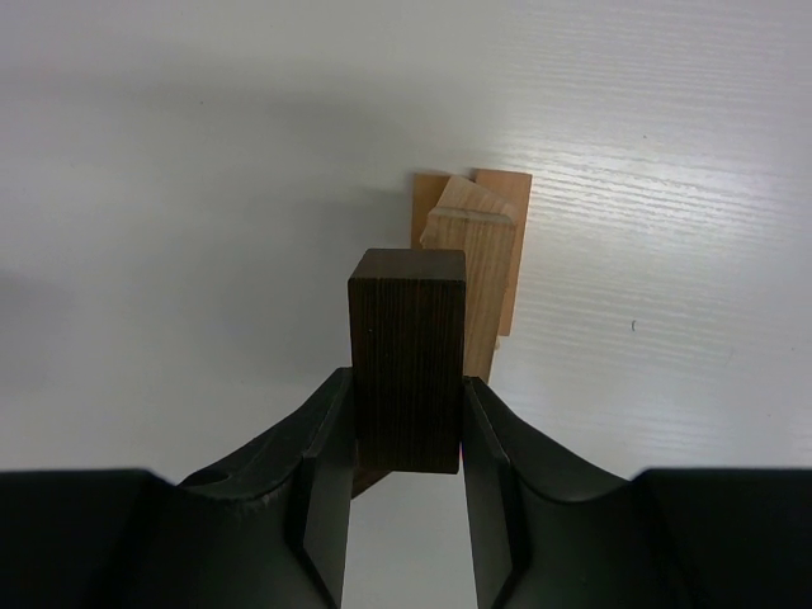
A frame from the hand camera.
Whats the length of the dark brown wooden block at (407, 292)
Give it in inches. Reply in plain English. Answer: It's 2.5 inches long.
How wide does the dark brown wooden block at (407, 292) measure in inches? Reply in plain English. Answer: Approximately 1.1 inches.
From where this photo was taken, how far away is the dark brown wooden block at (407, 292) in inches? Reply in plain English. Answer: 4.9 inches from the camera.
